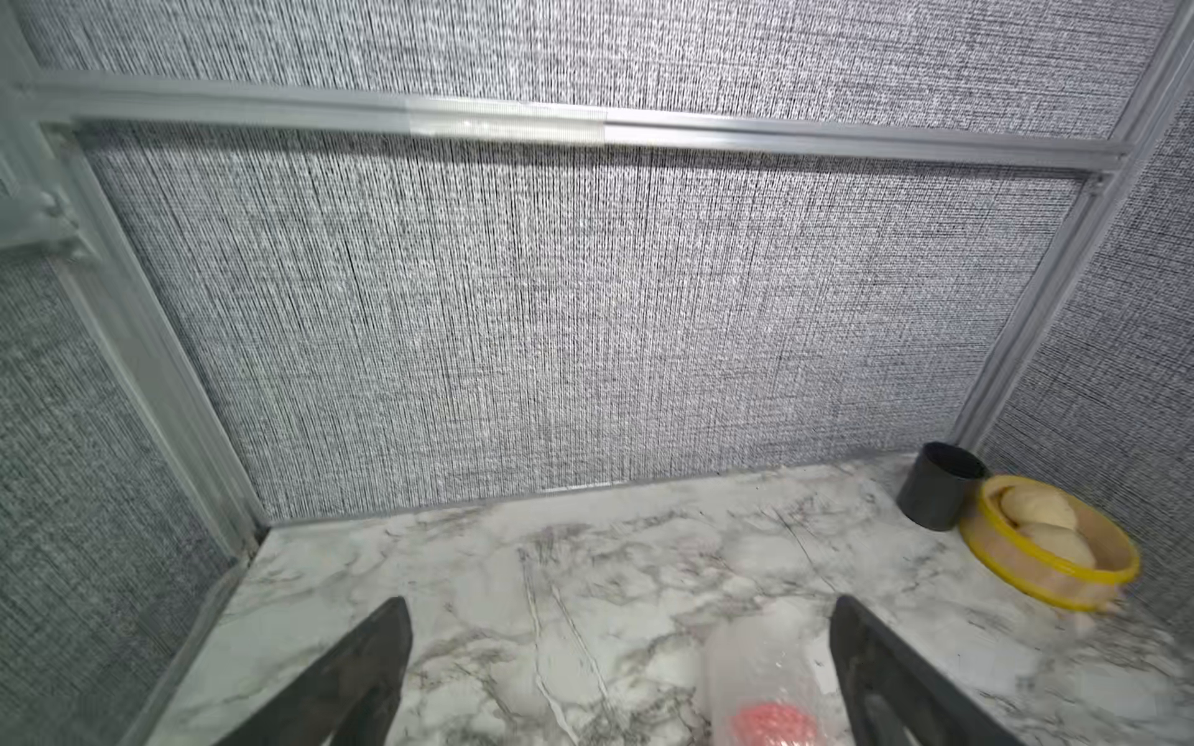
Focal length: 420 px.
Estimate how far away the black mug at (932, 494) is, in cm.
59.7
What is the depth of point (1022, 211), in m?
0.593
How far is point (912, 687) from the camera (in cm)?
6.9
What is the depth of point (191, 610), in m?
0.495
